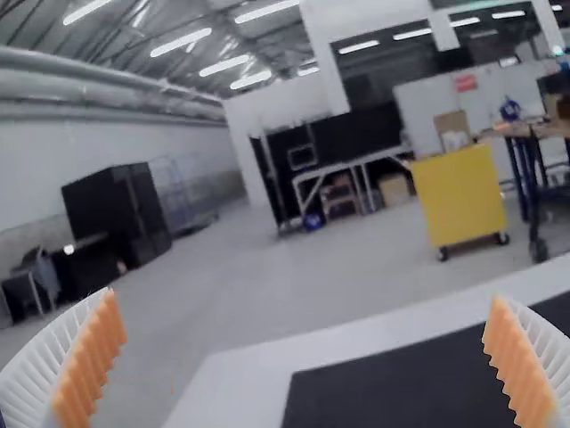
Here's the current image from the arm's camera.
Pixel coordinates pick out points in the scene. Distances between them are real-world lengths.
Between the spot at pixel (386, 152) and the spot at pixel (169, 348), what's the distance? -> 12ft
Give me the depth of the spot at pixel (181, 341). -> 12ft
Tell me the depth offset from the spot at pixel (169, 348) to the spot at pixel (281, 118). -> 13ft
How far into the scene is the spot at pixel (256, 35), counting from the camera? -> 27ft
What distance separates the spot at pixel (141, 135) from the camera? -> 25ft
how far away is the spot at pixel (347, 206) from the camera in this shot -> 23ft
